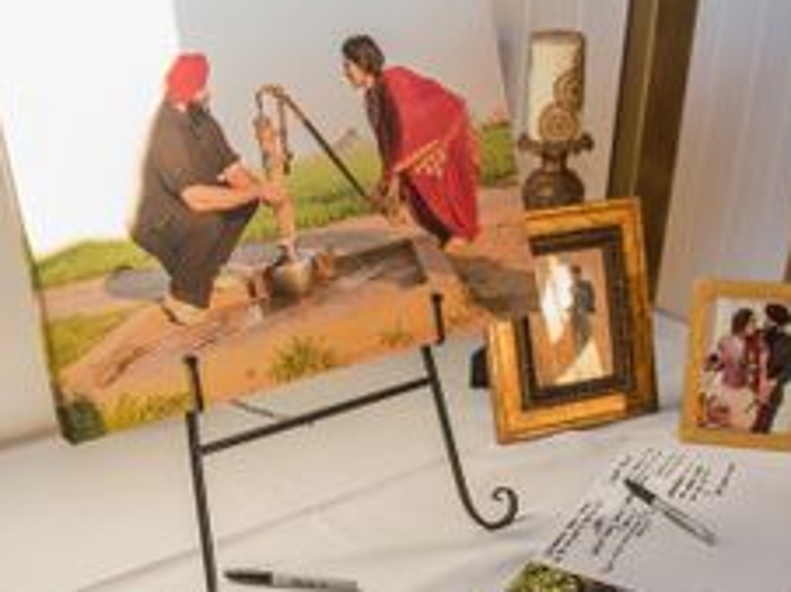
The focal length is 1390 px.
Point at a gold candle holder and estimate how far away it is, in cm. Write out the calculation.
Position in the image: (554, 117)
Opposite edges: (551, 204), (558, 33)
Apparent span = sqrt((558 - 551)^2 + (204 - 33)^2) = 171 px
Actual span ≈ 22.4 cm
Depth = focal length * actual span / apparent span = 1390 * 22.4 / 171 = 182.1 cm
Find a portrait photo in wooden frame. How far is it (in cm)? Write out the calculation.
Position in the image: (579, 327)
Opposite edges: (547, 432), (610, 201)
Apparent span = sqrt((610 - 547)^2 + (432 - 201)^2) = 239 px
Actual span ≈ 31.3 cm
Depth = focal length * actual span / apparent span = 1390 * 31.3 / 239 = 182.0 cm
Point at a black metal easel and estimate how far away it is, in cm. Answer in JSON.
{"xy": [306, 422], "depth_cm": 144.2}
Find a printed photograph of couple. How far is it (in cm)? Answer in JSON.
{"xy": [250, 148], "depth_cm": 136.6}
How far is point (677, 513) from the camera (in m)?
1.62
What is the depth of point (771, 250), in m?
2.56
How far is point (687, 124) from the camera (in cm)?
232.1
